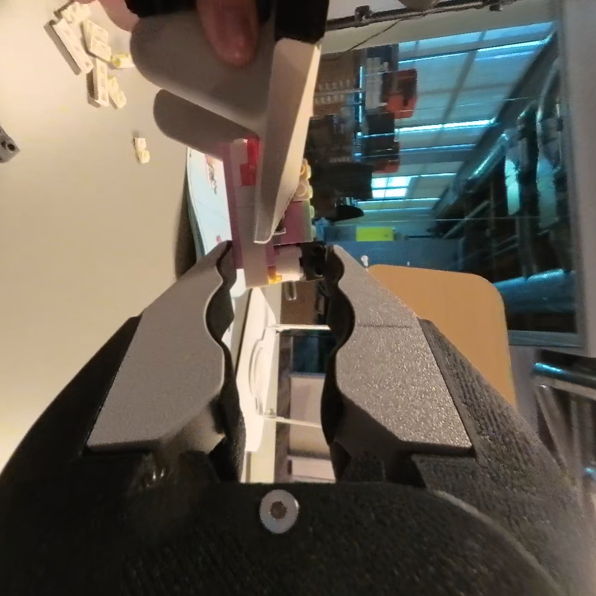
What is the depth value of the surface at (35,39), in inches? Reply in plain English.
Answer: The distance between the lens and the surface at (35,39) is 6.0 in.
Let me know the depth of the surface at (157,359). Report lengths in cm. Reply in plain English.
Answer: The surface at (157,359) sits 8.0 cm from the camera.
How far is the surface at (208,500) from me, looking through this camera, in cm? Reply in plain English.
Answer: Measured from the camera, the surface at (208,500) is 5.3 cm away.
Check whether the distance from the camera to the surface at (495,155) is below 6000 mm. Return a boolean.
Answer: True
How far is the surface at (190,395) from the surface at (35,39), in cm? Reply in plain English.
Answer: The actual distance between the surface at (190,395) and the surface at (35,39) is close to 19.9 cm.
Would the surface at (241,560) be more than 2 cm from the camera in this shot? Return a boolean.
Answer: True
